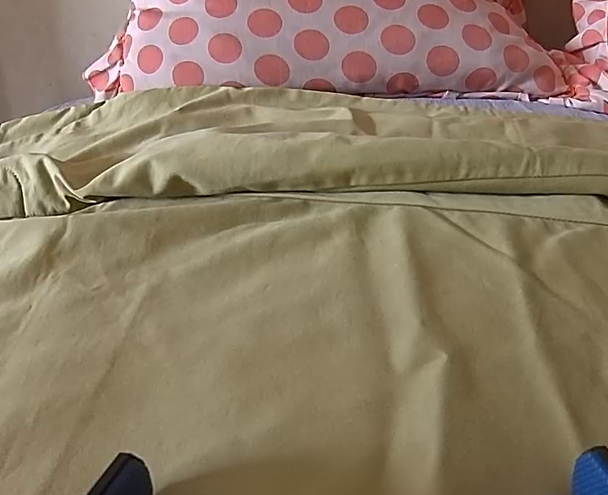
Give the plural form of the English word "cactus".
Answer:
Cacti or cactuses
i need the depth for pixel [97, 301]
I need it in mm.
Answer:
172
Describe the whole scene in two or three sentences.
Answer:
A bed is covered with a plain olive-green fabric that has a fold running across it and some wrinkles. At the head of the bed is a white pillow with coral-pink polka dots and ruffled edges, with part of a similar one at the right. The dark tips of a gripper, one with blue on it, show at the bottom corners.
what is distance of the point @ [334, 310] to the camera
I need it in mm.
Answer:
161
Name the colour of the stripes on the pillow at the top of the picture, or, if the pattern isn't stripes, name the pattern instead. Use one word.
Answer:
Dots
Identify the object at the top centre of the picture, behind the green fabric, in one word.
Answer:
Pillow
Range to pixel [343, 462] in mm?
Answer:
109
